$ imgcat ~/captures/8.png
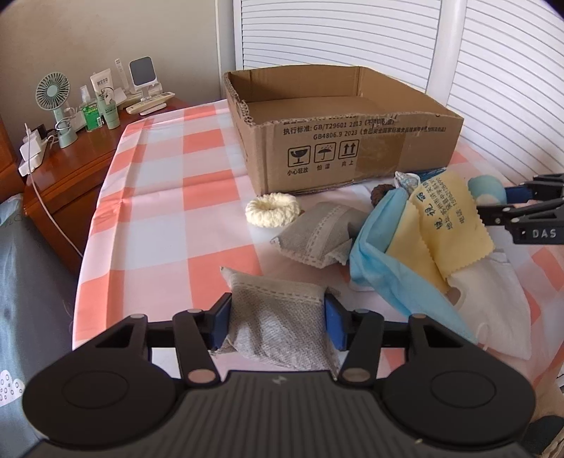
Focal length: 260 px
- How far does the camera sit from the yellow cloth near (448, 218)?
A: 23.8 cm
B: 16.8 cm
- B
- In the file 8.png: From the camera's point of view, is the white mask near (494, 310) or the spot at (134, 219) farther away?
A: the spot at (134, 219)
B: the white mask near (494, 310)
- A
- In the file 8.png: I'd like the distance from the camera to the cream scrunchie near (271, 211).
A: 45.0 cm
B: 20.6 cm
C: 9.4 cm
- B
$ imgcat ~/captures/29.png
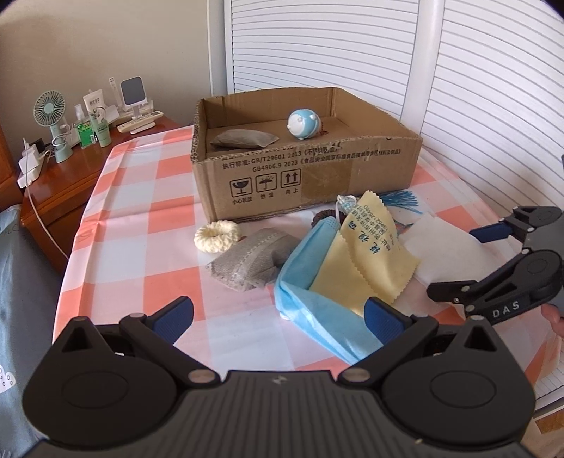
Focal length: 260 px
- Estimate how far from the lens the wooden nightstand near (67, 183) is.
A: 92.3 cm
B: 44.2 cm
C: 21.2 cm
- B
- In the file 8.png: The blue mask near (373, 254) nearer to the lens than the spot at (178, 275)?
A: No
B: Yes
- B
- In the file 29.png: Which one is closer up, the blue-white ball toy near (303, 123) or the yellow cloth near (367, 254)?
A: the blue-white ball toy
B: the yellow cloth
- B
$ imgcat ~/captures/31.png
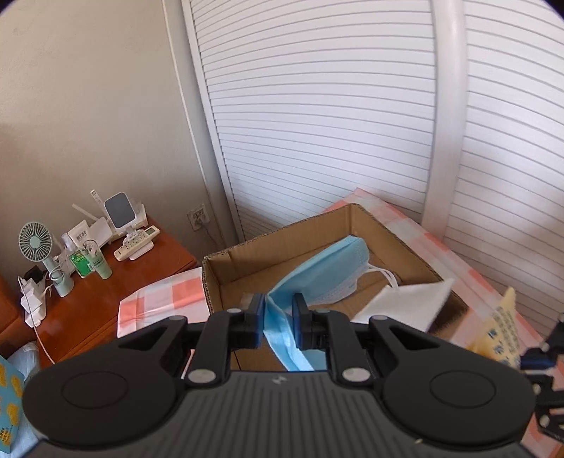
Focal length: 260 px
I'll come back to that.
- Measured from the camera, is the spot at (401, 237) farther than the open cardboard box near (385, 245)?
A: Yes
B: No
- A
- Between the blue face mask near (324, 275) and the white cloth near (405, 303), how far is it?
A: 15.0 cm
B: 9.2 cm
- A
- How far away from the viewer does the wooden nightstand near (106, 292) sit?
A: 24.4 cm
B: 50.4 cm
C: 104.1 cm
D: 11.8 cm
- B
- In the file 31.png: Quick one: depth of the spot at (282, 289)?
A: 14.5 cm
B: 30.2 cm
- A
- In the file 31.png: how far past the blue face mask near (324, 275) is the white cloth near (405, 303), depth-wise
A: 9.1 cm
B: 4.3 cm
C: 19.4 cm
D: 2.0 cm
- A
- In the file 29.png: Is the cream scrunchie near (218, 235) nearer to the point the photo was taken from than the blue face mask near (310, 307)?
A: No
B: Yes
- A
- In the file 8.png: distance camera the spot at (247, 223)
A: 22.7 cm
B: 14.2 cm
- A
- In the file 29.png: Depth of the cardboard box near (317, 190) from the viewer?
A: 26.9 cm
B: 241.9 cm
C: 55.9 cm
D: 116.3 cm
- A
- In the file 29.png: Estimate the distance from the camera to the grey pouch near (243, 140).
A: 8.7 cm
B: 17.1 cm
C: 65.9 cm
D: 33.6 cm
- D
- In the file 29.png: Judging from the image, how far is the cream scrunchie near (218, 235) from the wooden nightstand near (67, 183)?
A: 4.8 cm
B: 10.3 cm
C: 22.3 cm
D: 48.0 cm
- D
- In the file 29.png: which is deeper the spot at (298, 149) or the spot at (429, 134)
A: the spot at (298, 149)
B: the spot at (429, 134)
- B
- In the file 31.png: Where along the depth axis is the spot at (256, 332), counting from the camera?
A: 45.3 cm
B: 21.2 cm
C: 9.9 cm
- C
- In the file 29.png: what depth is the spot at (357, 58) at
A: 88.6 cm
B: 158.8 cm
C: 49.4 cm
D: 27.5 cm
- C
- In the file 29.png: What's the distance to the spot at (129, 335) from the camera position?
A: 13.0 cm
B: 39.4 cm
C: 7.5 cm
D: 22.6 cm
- C
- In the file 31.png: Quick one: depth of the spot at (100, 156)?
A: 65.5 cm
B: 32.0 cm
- A
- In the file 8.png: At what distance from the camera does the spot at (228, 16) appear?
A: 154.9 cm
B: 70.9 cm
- B
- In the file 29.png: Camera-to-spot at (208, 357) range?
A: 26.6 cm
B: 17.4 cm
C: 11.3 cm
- B
